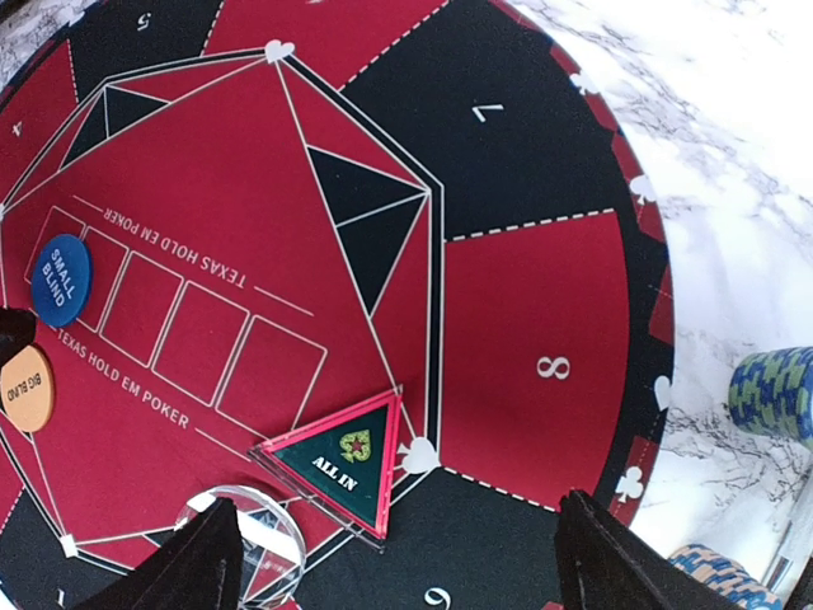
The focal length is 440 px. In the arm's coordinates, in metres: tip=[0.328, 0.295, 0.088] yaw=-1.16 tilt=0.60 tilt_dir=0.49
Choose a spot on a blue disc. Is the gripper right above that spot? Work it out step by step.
Blue disc: pixel (64, 272)
Where the gripper would land: (408, 458)
Error right in the image: about -0.177 m
Error up in the image: about 0.082 m
Image right, in the arm's axes = (cos(yaw), sin(yaw)) = (cos(-1.16), sin(-1.16)) = (0.399, -0.917)
Image up, in the arm's axes = (-sin(yaw), cos(yaw)) = (0.917, 0.399)
Move = error right * image right + error up * image up = -0.177 * (0.399, -0.917) + 0.082 * (0.917, 0.399) = (0.005, 0.195) m
Target = tip + move = (0.328, 0.295) + (0.005, 0.195) = (0.333, 0.490) m
Length of the move = sqrt(0.005^2 + 0.195^2) = 0.195 m
Lined up (within 0.02 m)? 0.195 >= 0.02, so no
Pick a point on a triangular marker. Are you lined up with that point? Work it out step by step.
Triangular marker: pixel (339, 456)
Where the gripper would land: (408, 458)
Error right in the image: about -0.027 m
Error up in the image: about 0.002 m
Image right, in the arm's axes = (cos(yaw), sin(yaw)) = (cos(-1.16), sin(-1.16)) = (0.399, -0.917)
Image up, in the arm's axes = (-sin(yaw), cos(yaw)) = (0.917, 0.399)
Move = error right * image right + error up * image up = -0.027 * (0.399, -0.917) + 0.002 * (0.917, 0.399) = (-0.009, 0.026) m
Target = tip + move = (0.328, 0.295) + (-0.009, 0.026) = (0.319, 0.321) m
Length of the move = sqrt((-0.009)^2 + 0.026^2) = 0.028 m
Lined up (within 0.02 m)? 0.028 >= 0.02, so no
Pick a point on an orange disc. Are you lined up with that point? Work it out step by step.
Orange disc: pixel (27, 378)
Where the gripper would land: (408, 458)
Error right in the image: about -0.206 m
Error up in the image: about 0.024 m
Image right, in the arm's axes = (cos(yaw), sin(yaw)) = (cos(-1.16), sin(-1.16)) = (0.399, -0.917)
Image up, in the arm's axes = (-sin(yaw), cos(yaw)) = (0.917, 0.399)
Move = error right * image right + error up * image up = -0.206 * (0.399, -0.917) + 0.024 * (0.917, 0.399) = (-0.060, 0.198) m
Target = tip + move = (0.328, 0.295) + (-0.060, 0.198) = (0.268, 0.493) m
Length of the move = sqrt((-0.060)^2 + 0.198^2) = 0.207 m
Lined up (within 0.02 m)? 0.207 >= 0.02, so no
